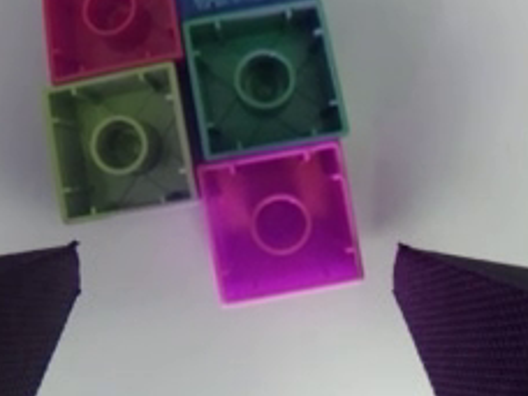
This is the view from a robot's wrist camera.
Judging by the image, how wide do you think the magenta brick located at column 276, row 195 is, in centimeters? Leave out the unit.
3.1
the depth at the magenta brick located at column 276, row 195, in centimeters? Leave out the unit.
11.3
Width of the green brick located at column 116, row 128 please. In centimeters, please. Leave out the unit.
3.1
